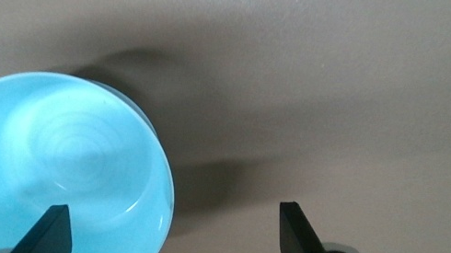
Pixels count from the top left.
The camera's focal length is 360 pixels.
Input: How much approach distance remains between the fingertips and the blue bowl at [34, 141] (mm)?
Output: approx. 56 millimetres
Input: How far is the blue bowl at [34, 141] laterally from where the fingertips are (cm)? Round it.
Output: 9 centimetres left
